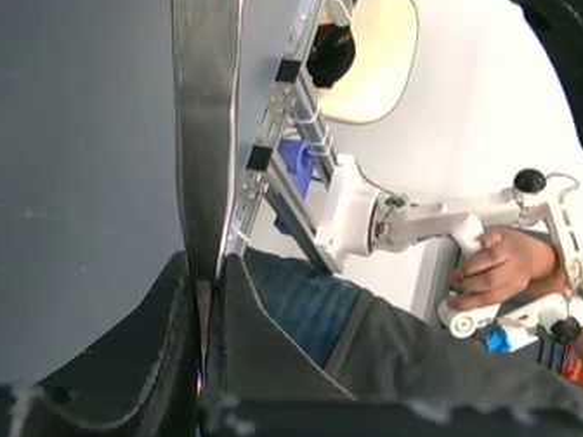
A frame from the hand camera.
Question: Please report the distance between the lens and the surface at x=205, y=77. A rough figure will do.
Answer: Looks like 11 centimetres.

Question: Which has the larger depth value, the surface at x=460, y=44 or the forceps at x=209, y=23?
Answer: That would be the surface at x=460, y=44.

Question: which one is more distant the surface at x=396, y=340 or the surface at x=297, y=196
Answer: It's the surface at x=396, y=340.

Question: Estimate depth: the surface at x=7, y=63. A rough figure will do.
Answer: I'd say 39 centimetres.

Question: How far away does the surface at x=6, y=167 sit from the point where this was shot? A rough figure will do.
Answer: Somewhere near 41 centimetres.

